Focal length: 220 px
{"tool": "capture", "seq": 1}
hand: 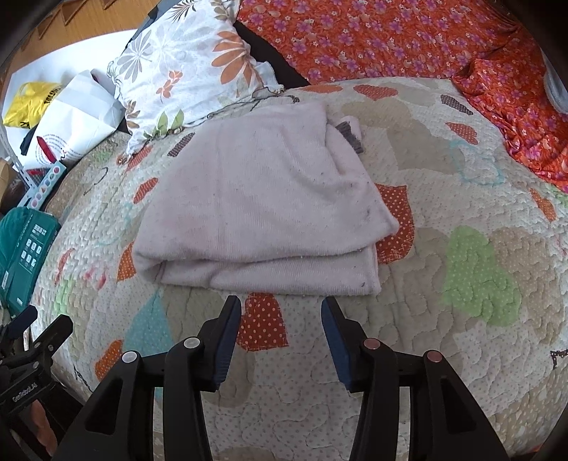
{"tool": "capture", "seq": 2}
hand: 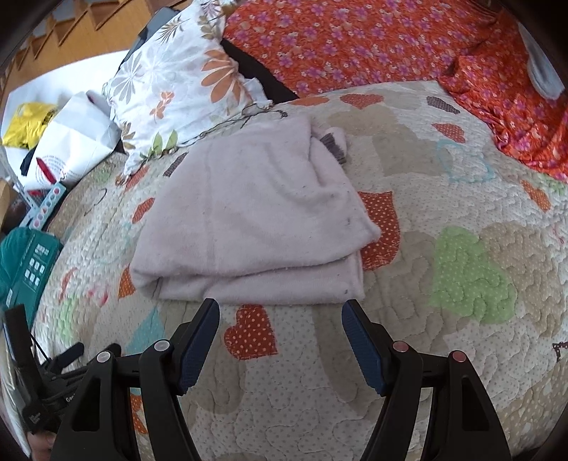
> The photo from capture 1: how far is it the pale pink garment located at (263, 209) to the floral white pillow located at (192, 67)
Straight line: 44.7 cm.
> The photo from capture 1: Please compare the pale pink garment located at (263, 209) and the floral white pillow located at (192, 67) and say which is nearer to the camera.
the pale pink garment
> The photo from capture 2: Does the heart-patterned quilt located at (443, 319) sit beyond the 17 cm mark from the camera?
No
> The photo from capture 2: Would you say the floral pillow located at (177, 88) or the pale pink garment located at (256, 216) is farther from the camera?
The floral pillow is the farther one.
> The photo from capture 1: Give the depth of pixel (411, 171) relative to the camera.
The depth is 20.2 cm.
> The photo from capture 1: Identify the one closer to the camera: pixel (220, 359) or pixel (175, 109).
Pixel (220, 359), by the look of it.
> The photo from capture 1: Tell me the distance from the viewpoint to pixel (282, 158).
Close to 18.6 cm.
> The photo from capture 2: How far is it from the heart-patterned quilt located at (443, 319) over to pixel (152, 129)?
64.5 cm or so.
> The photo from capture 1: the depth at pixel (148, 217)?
I'd say 16.8 cm.
